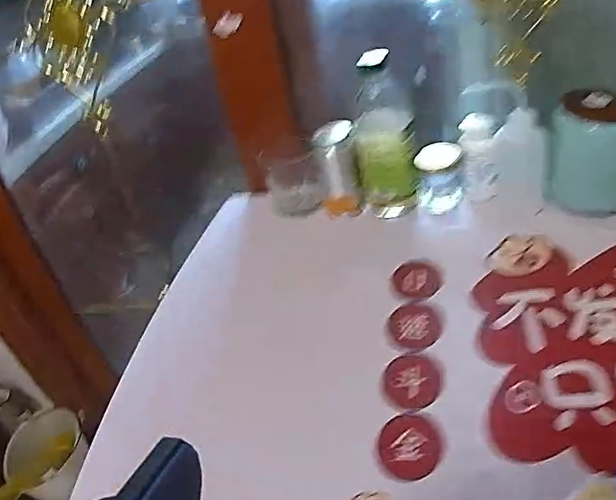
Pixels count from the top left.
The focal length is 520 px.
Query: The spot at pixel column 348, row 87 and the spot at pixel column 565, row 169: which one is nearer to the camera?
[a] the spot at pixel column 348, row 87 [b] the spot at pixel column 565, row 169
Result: b
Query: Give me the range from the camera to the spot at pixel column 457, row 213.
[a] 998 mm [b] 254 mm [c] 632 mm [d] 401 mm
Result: c
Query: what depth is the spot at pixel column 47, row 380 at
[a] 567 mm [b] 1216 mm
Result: b
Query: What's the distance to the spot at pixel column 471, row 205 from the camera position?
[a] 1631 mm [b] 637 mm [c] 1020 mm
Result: b
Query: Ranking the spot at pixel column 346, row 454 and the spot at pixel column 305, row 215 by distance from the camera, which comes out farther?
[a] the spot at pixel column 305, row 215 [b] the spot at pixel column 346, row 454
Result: a
